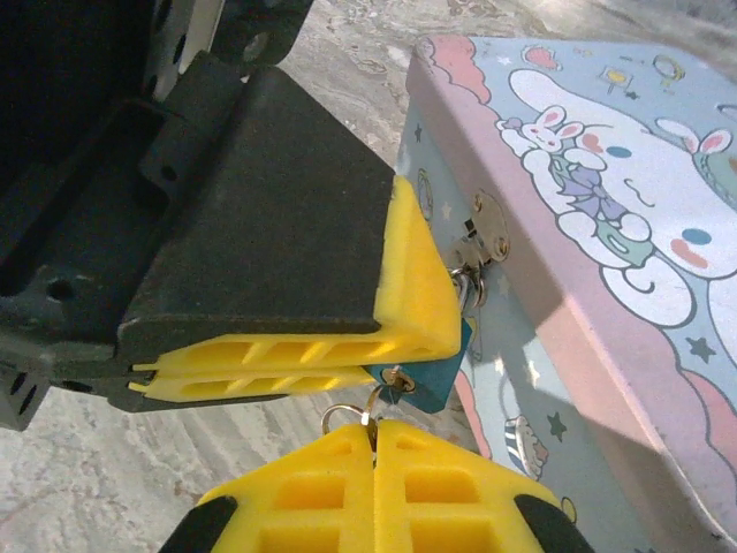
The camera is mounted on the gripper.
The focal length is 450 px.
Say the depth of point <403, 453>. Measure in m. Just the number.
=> 0.078
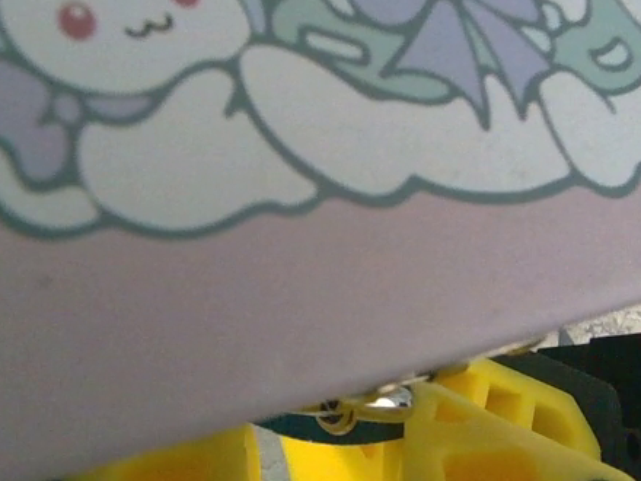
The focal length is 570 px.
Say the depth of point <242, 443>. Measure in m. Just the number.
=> 0.072
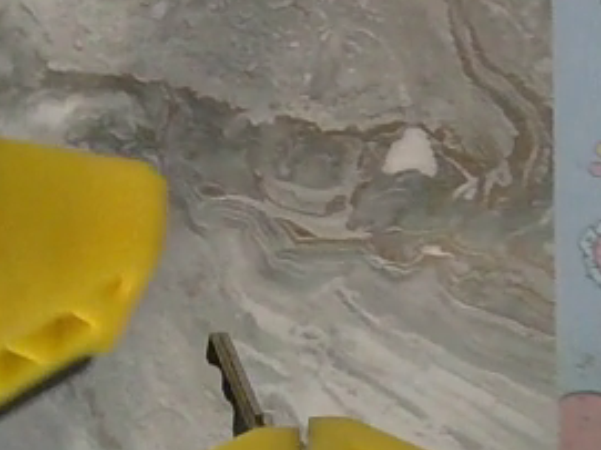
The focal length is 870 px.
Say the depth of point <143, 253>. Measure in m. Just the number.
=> 0.143
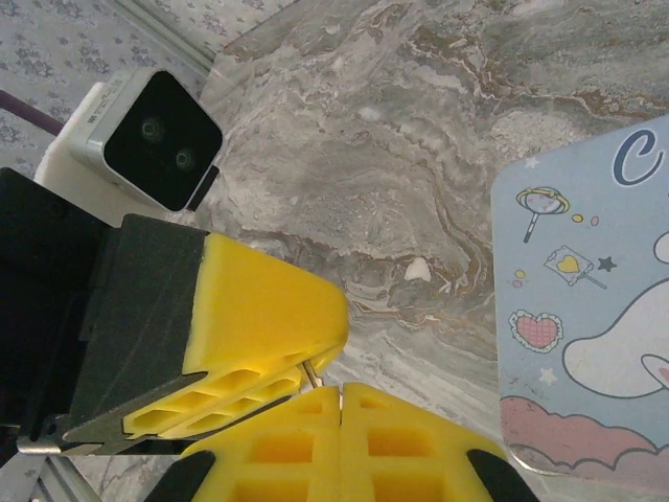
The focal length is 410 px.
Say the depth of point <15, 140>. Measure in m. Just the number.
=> 0.593
